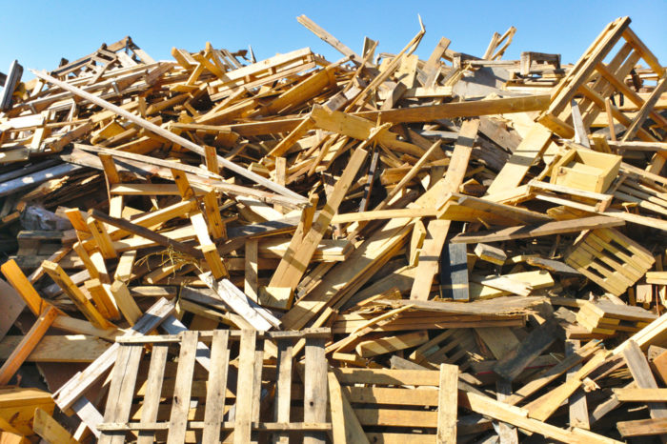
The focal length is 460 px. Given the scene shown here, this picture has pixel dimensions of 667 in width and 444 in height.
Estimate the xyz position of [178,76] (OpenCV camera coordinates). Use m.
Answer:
(-3.13, -2.94, 9.27)

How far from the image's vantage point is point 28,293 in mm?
4551

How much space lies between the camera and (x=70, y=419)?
13.8 feet

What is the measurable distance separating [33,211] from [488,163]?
6157mm

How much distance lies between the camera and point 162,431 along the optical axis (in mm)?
3746

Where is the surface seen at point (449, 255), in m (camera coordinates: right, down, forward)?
(1.33, 0.39, 5.29)

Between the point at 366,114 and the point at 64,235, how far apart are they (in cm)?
414

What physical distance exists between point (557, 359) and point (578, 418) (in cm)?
69

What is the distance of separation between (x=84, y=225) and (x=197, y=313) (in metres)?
1.49

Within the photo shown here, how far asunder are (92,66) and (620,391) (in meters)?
12.5

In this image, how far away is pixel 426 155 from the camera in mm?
6031

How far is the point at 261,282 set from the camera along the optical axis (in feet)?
17.6

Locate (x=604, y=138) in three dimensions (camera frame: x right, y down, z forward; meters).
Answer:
(3.34, -1.03, 5.64)

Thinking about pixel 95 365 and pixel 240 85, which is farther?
pixel 240 85

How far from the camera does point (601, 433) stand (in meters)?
4.40

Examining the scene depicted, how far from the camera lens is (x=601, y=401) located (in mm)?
4426

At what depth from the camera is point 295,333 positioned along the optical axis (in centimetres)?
408

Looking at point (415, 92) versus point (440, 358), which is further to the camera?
point (415, 92)

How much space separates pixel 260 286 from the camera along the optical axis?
5250 millimetres

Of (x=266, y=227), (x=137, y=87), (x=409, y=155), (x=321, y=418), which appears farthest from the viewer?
(x=137, y=87)

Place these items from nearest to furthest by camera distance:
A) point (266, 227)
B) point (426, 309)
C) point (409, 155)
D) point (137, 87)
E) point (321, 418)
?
point (321, 418)
point (426, 309)
point (266, 227)
point (409, 155)
point (137, 87)

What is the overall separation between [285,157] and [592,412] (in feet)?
16.5

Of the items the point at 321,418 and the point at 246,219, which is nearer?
the point at 321,418
